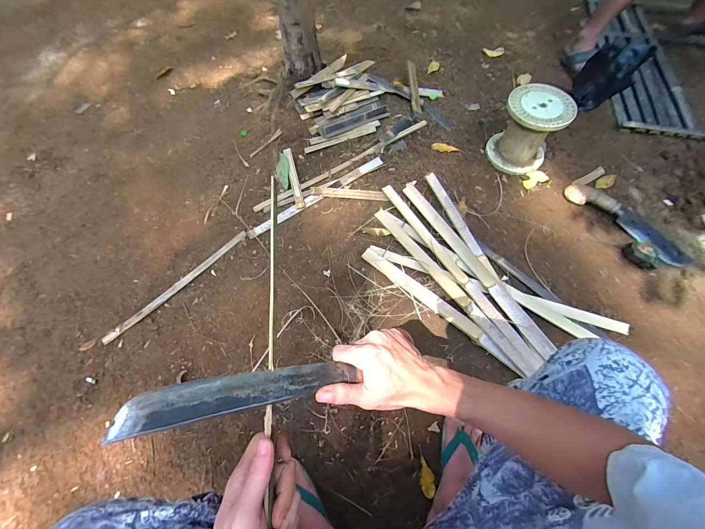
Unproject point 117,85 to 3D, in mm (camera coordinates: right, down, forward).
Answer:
(-1107, -845, 1423)

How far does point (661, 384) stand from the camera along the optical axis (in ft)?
1.175

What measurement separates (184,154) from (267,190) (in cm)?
40.7

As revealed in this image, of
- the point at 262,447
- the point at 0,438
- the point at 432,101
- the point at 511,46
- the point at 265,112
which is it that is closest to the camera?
the point at 262,447

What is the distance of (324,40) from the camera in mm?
1495

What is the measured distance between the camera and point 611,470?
0.934 feet

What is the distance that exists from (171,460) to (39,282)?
2.338ft

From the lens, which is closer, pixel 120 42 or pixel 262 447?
pixel 262 447

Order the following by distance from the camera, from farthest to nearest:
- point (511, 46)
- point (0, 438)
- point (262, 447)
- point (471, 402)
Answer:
point (511, 46)
point (0, 438)
point (471, 402)
point (262, 447)

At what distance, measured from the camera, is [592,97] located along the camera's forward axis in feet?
4.090

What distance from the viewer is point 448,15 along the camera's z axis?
1724 mm

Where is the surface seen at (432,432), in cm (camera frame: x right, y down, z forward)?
(18.4, 38.8, 69.9)

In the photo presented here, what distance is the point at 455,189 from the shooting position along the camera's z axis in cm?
103.8

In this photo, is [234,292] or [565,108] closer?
[234,292]

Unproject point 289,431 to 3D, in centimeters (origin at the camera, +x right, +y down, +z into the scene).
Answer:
(-14.8, 39.0, 70.5)

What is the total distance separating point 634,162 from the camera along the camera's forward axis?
3.829 feet

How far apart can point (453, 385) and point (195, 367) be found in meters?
0.688

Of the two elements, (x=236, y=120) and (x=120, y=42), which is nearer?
(x=236, y=120)

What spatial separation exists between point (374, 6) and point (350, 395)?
7.168 feet

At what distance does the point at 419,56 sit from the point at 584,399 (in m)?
1.533

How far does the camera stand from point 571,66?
1.443 metres

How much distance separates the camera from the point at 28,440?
722mm

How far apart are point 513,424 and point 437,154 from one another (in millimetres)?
983
